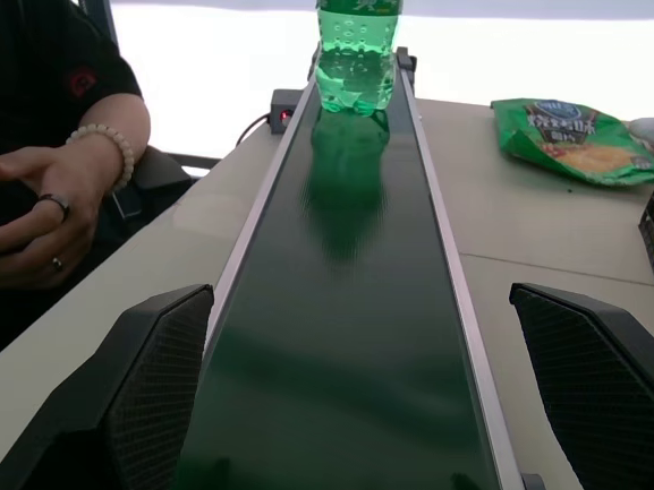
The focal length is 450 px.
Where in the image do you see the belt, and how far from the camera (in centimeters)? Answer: (345, 357), 13.8cm
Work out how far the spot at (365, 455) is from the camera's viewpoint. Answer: about 11.2cm
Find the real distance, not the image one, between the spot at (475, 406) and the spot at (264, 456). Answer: about 6.1cm
